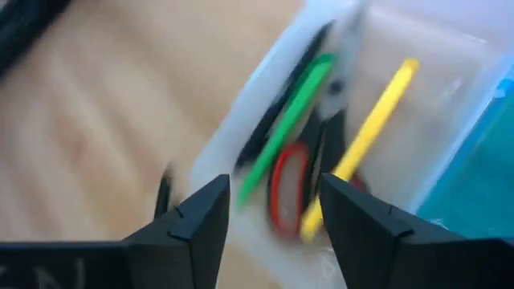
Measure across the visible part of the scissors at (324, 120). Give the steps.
True size ≈ 15.9 cm
Endpoints: (277, 229), (359, 41)
Apparent size = √((359 - 277)² + (229 - 41)²) = 205 px
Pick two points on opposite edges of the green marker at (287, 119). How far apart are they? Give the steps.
True size ≈ 13.6 cm
Endpoints: (237, 199), (328, 54)
Apparent size = √((328 - 237)² + (199 - 54)²) = 171 px
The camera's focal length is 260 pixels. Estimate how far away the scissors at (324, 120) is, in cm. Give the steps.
Distance from the camera = focal length × true size / apparent size = 260 × 15.9 / 205 = 20.2 cm
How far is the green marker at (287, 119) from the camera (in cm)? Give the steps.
Distance from the camera = focal length × true size / apparent size = 260 × 13.6 / 171 = 20.7 cm
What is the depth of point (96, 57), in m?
0.30
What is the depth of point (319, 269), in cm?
18.2
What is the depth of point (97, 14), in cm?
31.4
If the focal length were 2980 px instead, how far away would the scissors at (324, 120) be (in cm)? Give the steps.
Distance from the camera = focal length × true size / apparent size = 2980 × 15.9 / 205 = 231.1 cm
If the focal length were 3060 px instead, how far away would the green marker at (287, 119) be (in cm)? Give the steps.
Distance from the camera = focal length × true size / apparent size = 3060 × 13.6 / 171 = 243.4 cm
